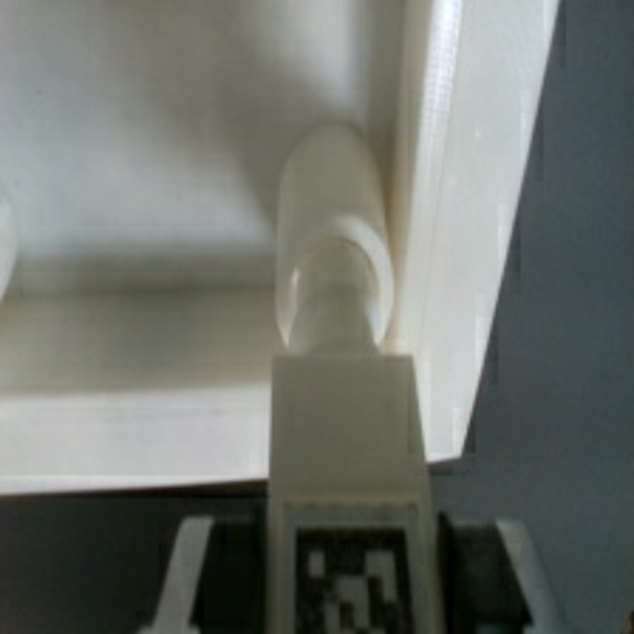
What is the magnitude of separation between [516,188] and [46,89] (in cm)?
12.4

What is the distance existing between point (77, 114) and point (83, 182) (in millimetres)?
12

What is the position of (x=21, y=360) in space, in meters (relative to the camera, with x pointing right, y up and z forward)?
(-0.091, -0.008, 0.136)

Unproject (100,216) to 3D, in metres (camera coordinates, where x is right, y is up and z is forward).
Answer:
(-0.067, 0.016, 0.137)

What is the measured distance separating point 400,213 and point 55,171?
9.9 centimetres

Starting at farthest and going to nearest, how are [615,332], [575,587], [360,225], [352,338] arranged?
[575,587] → [615,332] → [360,225] → [352,338]

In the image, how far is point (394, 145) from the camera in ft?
0.43

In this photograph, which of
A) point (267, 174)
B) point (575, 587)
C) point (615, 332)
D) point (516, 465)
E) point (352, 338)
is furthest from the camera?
point (575, 587)

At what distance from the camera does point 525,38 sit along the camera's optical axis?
0.10 meters

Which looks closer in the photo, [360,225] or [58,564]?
[360,225]

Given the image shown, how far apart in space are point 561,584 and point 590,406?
9.0 cm

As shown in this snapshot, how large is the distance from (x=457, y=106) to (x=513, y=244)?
0.07 meters

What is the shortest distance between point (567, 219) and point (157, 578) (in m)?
0.21

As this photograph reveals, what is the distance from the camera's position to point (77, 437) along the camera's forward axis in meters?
0.14

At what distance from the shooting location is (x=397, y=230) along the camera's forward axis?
0.410ft

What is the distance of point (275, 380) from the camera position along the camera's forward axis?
8.1cm

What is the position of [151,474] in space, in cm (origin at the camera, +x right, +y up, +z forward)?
(-5.6, -3.0, 14.7)

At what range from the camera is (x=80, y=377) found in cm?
13.5

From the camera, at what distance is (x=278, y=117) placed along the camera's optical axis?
12.8 cm

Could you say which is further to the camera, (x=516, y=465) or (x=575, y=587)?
(x=575, y=587)

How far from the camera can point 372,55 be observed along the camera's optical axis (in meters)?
0.12

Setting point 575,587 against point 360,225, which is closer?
point 360,225

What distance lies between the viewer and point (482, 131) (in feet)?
0.34
